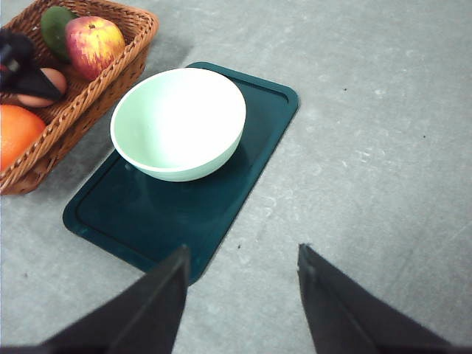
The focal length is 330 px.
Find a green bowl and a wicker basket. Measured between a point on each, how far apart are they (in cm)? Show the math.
Green bowl: at (178, 122), depth ≈ 38.1 cm
Wicker basket: at (96, 96), depth ≈ 36.2 cm
Offset across the image ≈ 8.7 cm
Depth offset = 38.1 − 36.2 = 1.9 cm
Distance = √(offset across the image² + depth offset²) = √(8.7² + 1.9²) = 8.9 cm
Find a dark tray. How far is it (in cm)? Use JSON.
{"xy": [251, 169], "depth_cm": 35.8}
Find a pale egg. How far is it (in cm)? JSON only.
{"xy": [55, 77], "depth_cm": 39.9}
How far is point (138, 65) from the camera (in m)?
0.430
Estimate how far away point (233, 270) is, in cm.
30.8
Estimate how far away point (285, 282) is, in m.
0.299
